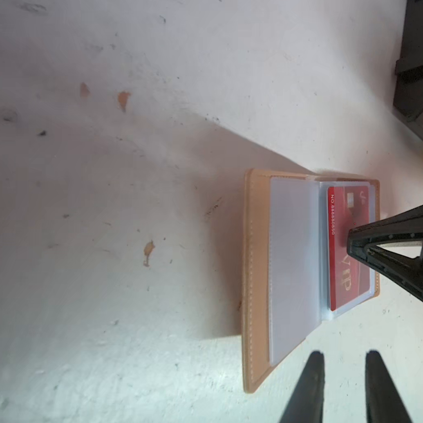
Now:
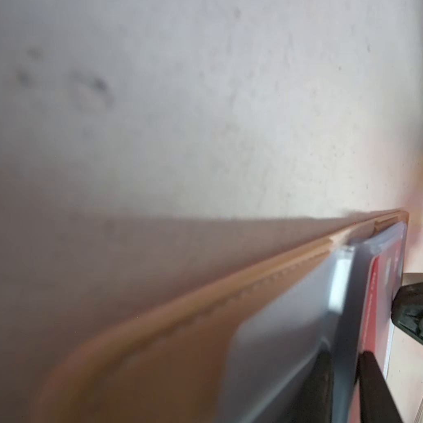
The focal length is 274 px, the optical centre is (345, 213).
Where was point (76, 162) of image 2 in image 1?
[218, 135]
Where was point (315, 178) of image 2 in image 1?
[290, 148]
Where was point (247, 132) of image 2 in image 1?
[257, 129]
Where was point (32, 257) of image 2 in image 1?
[211, 154]
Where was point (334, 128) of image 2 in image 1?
[297, 128]
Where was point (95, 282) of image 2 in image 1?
[221, 164]
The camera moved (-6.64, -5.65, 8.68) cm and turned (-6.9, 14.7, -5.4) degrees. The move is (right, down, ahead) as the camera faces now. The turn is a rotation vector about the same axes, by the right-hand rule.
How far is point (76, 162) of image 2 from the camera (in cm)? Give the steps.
Match in image 1: (218, 135)
Lens distortion: small, but non-square pixels can throw off triangulation
Depth by eye ≈ 3.0 cm
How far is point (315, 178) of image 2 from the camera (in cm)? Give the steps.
Match in image 1: (290, 148)
Lens distortion: small, but non-square pixels can throw off triangulation
Depth by eye ≈ 7.0 cm
